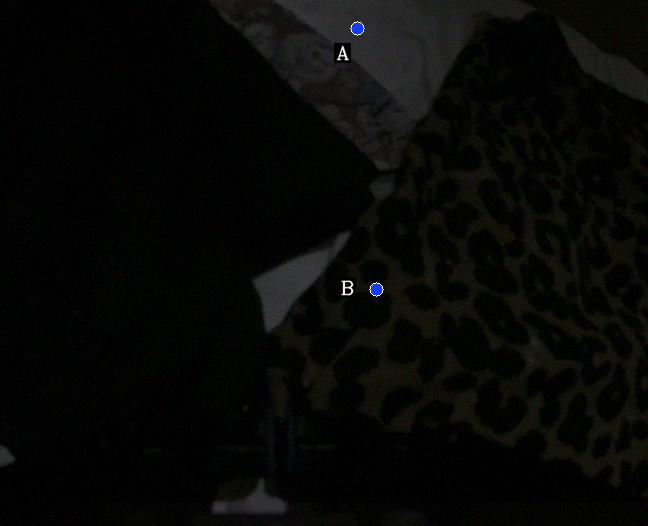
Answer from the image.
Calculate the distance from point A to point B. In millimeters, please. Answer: 199 mm
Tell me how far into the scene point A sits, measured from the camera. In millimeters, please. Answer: 280 mm
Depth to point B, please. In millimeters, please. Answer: 180 mm
